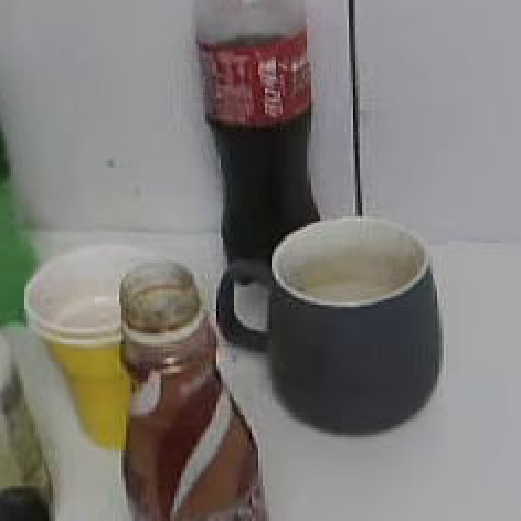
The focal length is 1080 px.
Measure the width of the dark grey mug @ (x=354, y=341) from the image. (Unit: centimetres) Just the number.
9.3
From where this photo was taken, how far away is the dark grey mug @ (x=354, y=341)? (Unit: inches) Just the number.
19.9
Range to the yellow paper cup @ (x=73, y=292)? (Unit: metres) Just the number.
0.537
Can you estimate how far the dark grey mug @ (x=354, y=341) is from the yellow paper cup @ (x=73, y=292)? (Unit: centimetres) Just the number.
14.4
